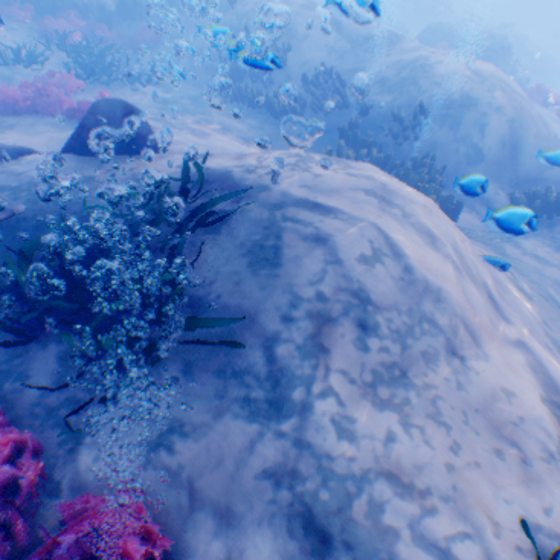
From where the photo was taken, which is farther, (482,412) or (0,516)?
(482,412)

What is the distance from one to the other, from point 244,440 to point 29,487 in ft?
5.71

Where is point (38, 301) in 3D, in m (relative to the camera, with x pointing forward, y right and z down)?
(4.67, -2.36, 0.19)

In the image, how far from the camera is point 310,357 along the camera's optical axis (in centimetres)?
466

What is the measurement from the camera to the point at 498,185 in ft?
38.9

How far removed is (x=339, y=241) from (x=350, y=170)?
1.78m

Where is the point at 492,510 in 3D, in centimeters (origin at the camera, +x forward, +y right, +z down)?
(413, 162, 175)

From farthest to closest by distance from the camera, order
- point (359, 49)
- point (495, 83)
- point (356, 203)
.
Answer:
point (359, 49) > point (495, 83) > point (356, 203)

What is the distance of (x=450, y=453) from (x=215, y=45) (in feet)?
18.6

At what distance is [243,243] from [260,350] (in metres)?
1.27

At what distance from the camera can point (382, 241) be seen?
539 centimetres

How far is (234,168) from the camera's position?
679 centimetres

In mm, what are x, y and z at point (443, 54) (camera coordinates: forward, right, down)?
(13683, 4652, -6529)

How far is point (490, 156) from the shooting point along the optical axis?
39.3 feet

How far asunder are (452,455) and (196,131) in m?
8.93

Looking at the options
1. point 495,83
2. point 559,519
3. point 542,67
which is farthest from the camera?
point 542,67

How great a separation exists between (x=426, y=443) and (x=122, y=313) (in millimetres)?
3126

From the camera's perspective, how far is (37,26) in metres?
16.2

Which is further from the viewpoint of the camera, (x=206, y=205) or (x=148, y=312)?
(x=206, y=205)

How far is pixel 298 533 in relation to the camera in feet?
12.8

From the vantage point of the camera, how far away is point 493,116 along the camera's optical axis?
11.9 m

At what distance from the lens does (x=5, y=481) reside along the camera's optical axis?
3837mm

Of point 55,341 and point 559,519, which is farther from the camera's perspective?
point 55,341
